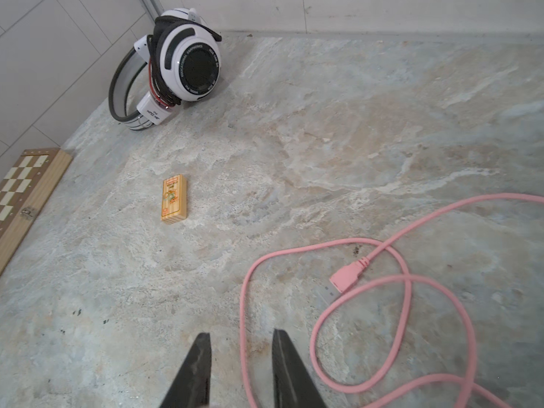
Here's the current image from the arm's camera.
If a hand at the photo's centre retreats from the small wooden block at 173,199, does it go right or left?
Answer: right
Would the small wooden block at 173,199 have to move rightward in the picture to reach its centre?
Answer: yes
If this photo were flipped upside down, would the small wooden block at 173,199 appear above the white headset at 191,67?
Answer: yes
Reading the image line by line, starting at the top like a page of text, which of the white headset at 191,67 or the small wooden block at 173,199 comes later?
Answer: the small wooden block
